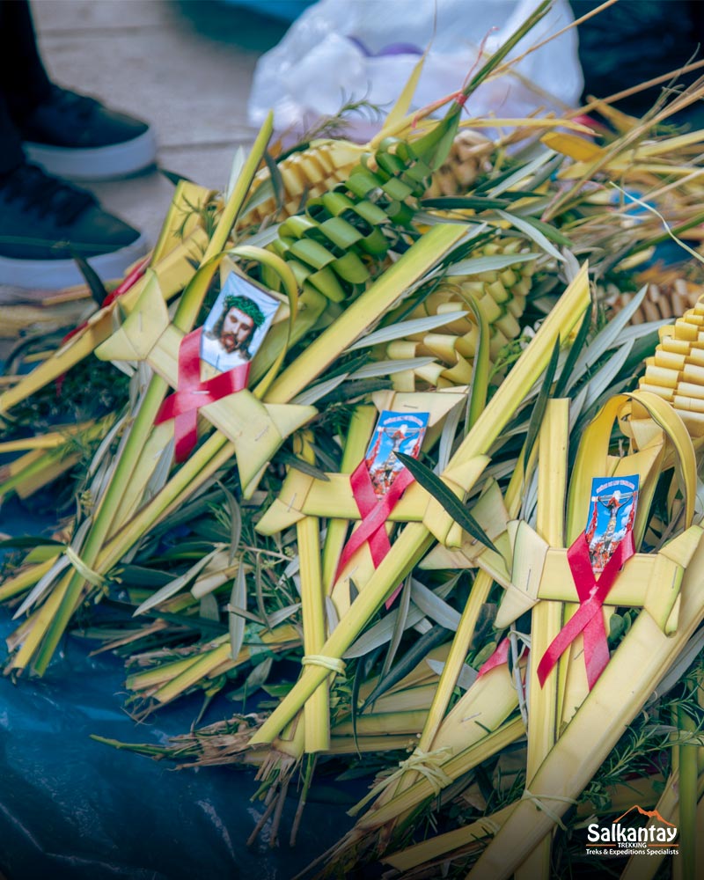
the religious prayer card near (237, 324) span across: 3.9 cm
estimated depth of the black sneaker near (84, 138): 152.8 cm
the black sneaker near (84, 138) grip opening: 9.7 cm
